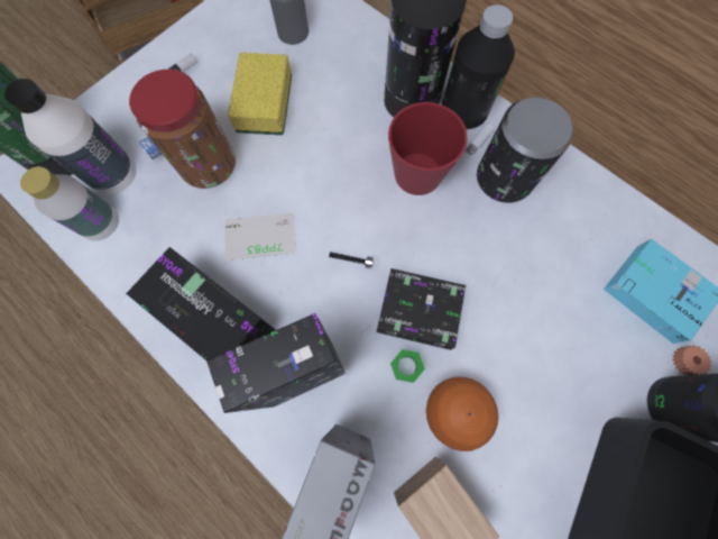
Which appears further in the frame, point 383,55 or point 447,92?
point 383,55

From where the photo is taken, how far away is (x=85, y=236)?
0.50m

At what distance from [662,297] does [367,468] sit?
1.273 feet

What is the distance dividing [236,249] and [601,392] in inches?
17.62

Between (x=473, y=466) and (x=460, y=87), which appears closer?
(x=473, y=466)

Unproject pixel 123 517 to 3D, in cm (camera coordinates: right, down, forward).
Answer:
(-67.0, 70.6, 118.3)

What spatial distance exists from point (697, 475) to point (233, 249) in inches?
21.99

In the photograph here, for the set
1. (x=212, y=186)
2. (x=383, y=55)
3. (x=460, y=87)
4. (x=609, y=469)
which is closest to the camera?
(x=609, y=469)

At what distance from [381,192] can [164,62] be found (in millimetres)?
369

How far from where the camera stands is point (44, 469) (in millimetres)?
1221

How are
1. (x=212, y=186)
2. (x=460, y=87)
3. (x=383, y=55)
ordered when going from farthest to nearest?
(x=383, y=55)
(x=212, y=186)
(x=460, y=87)

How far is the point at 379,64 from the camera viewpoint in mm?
585

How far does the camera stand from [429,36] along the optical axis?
16.59 inches

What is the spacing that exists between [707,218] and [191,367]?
1.04 m

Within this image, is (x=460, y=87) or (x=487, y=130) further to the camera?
(x=487, y=130)

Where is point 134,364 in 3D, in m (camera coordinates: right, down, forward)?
(-0.709, 0.299, 1.307)

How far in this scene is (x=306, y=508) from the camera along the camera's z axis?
0.27 metres

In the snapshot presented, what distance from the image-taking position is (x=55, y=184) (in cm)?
42.4

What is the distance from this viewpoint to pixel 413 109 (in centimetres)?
47.0

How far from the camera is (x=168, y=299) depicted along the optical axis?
0.41 meters

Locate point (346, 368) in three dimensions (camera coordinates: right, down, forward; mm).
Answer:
(-14, 111, 464)

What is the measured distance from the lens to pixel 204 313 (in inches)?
16.07

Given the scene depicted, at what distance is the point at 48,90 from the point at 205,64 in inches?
58.43
